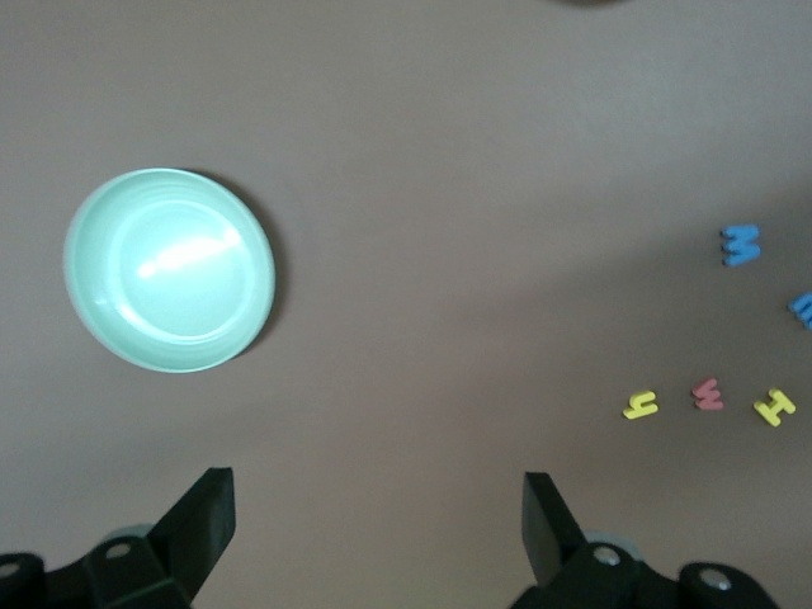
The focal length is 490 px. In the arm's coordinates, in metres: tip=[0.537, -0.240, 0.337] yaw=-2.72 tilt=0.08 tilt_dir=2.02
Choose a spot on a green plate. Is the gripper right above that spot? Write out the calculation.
Green plate: at (168, 270)
Going straight down, the gripper lands at: (399, 314)
Gap right in the picture ≈ -0.233 m
Gap up in the picture ≈ 0.051 m
Picture right, in the arm's axes = (cos(yaw), sin(yaw)) = (cos(-2.72), sin(-2.72)) = (-0.912, -0.409)
Picture up, in the arm's axes = (-sin(yaw), cos(yaw)) = (0.409, -0.912)
Move = gap right * picture right + gap up * picture up = -0.233 * (-0.912, -0.409) + 0.051 * (0.409, -0.912) = (0.233, 0.049) m
New position = tip + move = (0.537, -0.240) + (0.233, 0.049) = (0.770, -0.191) m
Length of the move = sqrt(0.233^2 + 0.049^2) = 0.238 m
Lined up (within 0.02 m)? 0.238 >= 0.02, so no
